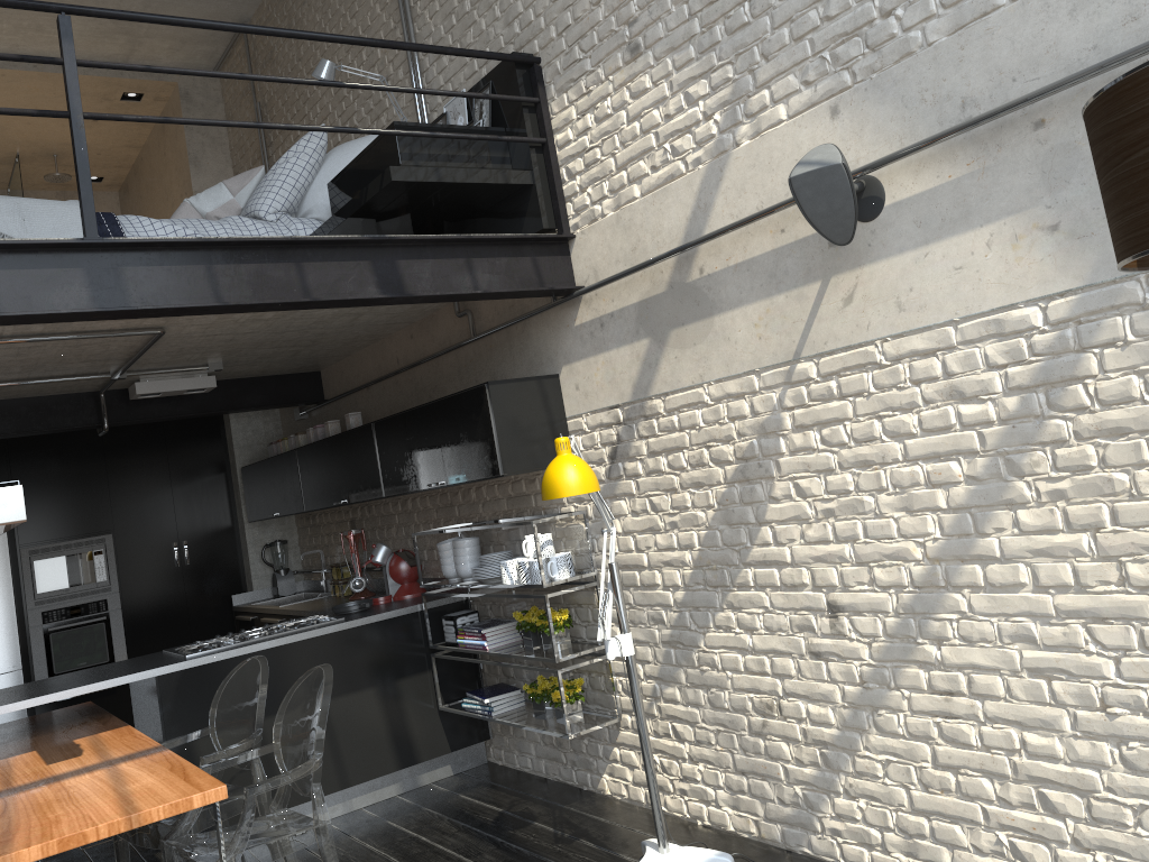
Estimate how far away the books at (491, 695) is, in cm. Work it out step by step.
Edge pixels: (465, 695), (524, 693)
Real size ≈ 29.5 cm
Apparent size = √((524 - 465)² + (695 - 693)²) = 59 px
Focal length ≈ 990 px
Depth = focal length × real size / apparent size = 990 × 29.5 / 59 = 495.0 cm
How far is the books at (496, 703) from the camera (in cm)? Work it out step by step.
Edge pixels: (461, 707), (524, 703)
Real size ≈ 31.5 cm
Apparent size = √((524 - 461)² + (707 - 703)²) = 63 px
Depth = focal length × real size / apparent size = 990 × 31.5 / 63 = 495.0 cm
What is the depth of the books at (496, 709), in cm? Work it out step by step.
Edge pixels: (461, 705), (525, 705)
Real size ≈ 31.8 cm
Apparent size = 525 - 461 = 64 px
Depth = focal length × real size / apparent size = 990 × 31.8 / 64 = 491.9 cm
